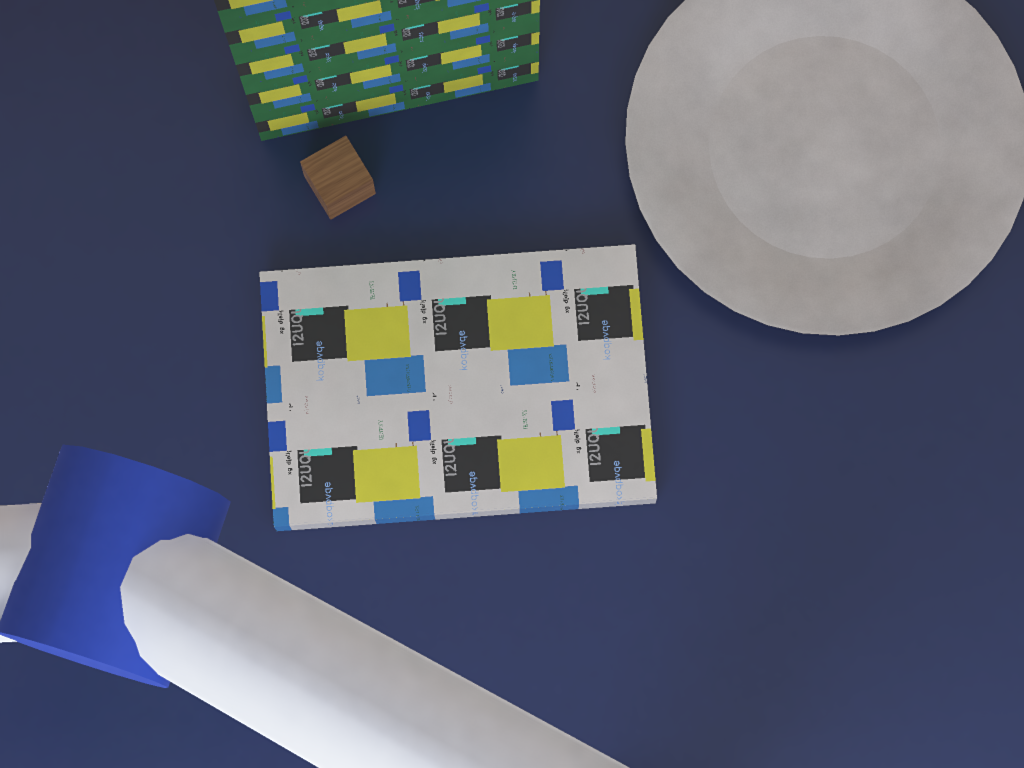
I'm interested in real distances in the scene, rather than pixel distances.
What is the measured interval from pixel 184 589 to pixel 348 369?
18.05 inches

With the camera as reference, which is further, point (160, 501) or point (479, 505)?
point (479, 505)

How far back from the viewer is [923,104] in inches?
68.25

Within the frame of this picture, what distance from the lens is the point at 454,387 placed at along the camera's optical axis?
167.9 cm

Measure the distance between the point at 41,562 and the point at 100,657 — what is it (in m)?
0.056

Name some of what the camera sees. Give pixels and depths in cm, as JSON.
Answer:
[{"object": "plate", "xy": [827, 155], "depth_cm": 172.7}]

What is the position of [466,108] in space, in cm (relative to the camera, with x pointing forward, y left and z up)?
(173.9, 3.0, 18.4)

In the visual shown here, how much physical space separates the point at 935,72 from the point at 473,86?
30.7 cm

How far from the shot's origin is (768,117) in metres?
1.732

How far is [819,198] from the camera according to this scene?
5.646 ft

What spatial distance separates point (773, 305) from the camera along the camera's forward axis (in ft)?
5.548

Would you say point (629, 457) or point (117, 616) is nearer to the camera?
point (117, 616)

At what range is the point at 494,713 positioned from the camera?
3.870ft

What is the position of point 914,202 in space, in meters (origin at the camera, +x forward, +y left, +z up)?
(1.720, -0.265, 0.120)

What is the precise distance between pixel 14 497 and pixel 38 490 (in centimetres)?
1.6

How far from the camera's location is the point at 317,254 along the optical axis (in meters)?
1.719

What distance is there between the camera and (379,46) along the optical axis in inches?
63.20
